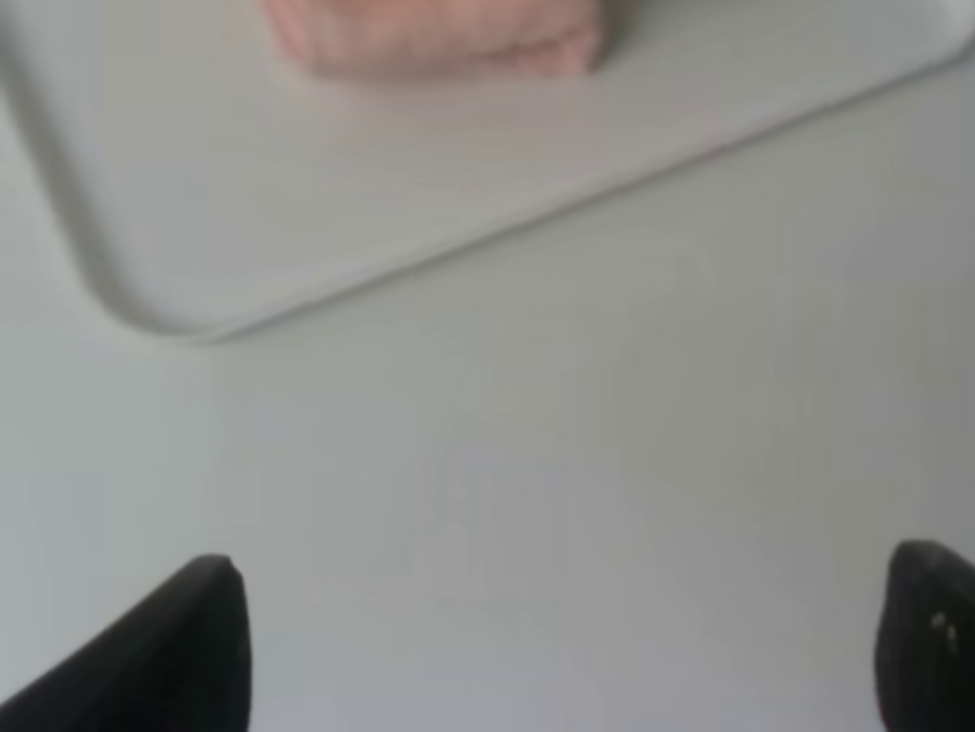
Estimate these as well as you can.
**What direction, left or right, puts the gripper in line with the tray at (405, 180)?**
Left.

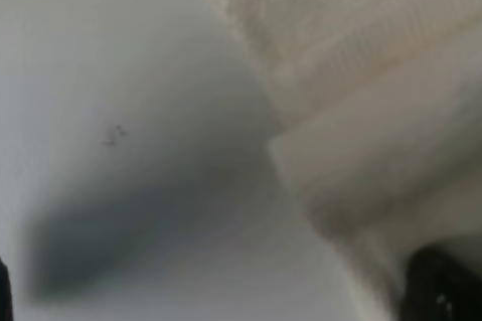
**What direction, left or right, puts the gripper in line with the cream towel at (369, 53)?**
Right.

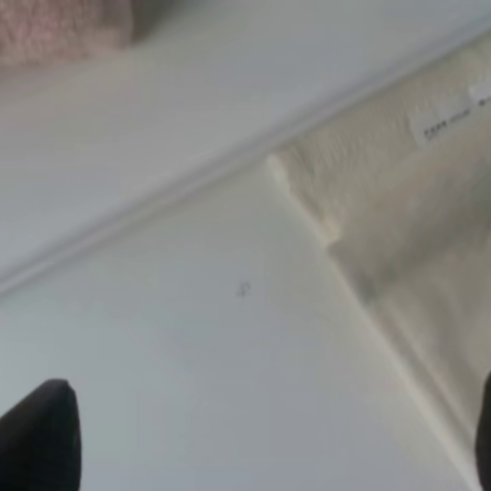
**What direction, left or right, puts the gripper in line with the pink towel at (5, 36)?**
Left.

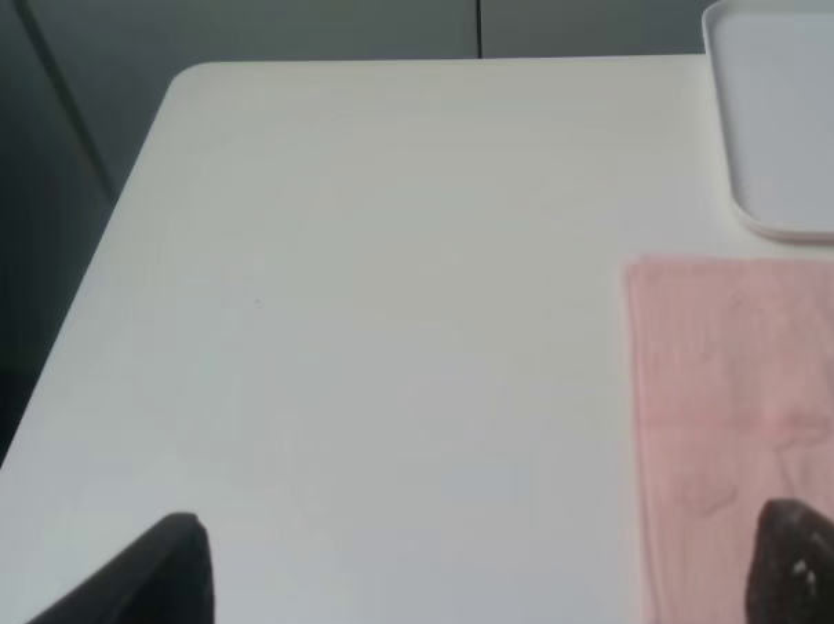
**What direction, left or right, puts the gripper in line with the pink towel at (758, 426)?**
Right.

